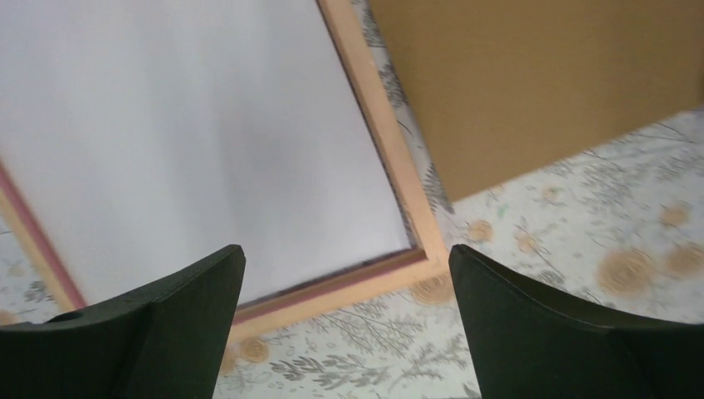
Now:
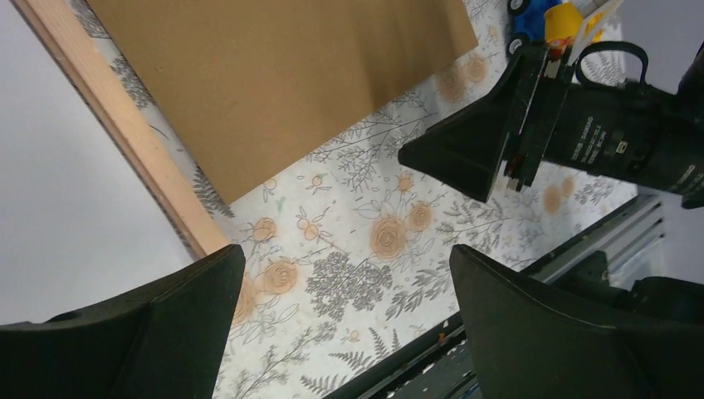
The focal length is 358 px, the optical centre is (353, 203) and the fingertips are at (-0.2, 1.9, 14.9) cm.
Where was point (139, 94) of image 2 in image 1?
[397, 95]
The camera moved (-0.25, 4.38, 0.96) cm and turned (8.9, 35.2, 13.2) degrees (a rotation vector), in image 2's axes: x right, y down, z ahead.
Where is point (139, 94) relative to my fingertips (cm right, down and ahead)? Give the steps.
Same point in image 1: (397, 95)
Lens distortion: small
Corrected for the turn = (397, 95) rotated by (-8.9, -35.2, -13.2) degrees = (142, 164)
Shift in y = 164 - 94 = 70 px
Pixels from centre = 164 - 203 = -39 px
Depth = (focal length * move down - pixels from centre * move ahead) / shift = (358 * 4.38 - (-39) * 0.96) / 70 = (1568.04 - (-37.44)) / 70 = 1605.48 / 70 = 22.9 cm
Right of the camera ≈ -13.9 cm
Down from the camera ≈ -7.1 cm
Offset = (right, down, depth) - fingertips = (-13.9, -7.1, 22.9) - (-0.2, 1.9, 14.9) = (-13.7, -9.0, 8.0) cm
Is that point where the fingertips would close? no
